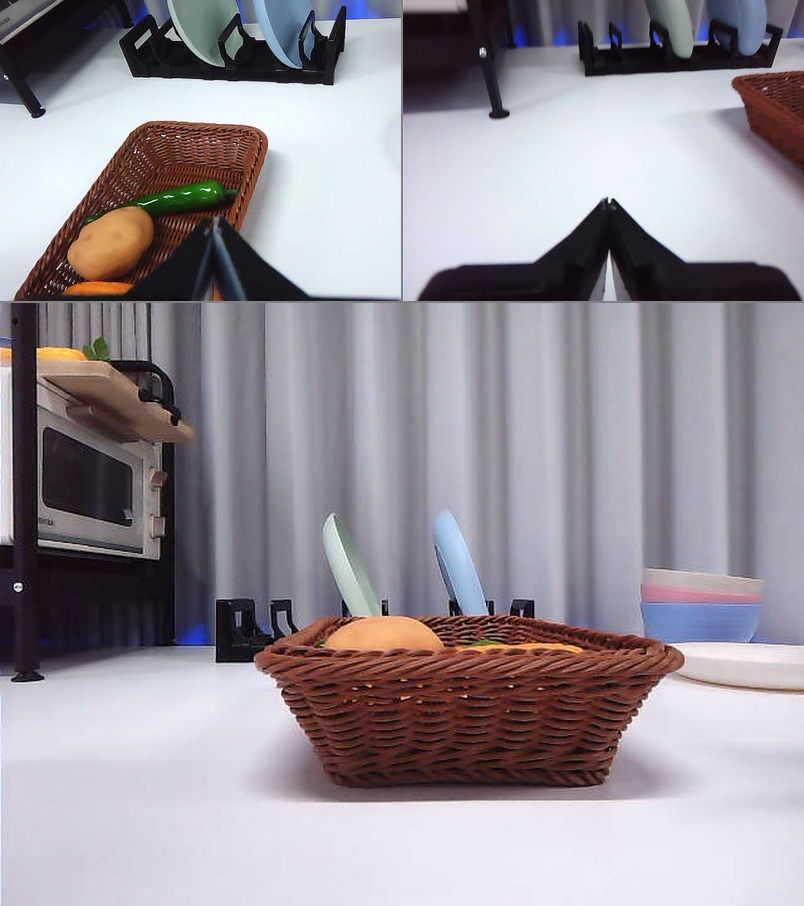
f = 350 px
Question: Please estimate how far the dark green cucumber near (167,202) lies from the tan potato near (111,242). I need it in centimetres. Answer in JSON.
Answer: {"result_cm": 8.5}

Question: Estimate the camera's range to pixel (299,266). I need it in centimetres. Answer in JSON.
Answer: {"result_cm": 36.7}

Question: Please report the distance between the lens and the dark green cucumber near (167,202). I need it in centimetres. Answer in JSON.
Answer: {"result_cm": 41.9}

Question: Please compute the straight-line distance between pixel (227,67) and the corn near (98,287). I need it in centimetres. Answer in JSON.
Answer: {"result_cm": 44.8}

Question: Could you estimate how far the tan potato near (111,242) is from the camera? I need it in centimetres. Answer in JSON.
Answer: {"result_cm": 35.8}

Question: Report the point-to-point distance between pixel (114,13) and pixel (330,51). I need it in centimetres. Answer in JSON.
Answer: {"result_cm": 60.3}

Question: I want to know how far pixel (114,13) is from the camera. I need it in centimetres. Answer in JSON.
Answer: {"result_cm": 93.2}

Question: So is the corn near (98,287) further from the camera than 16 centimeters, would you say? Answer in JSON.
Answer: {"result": true}

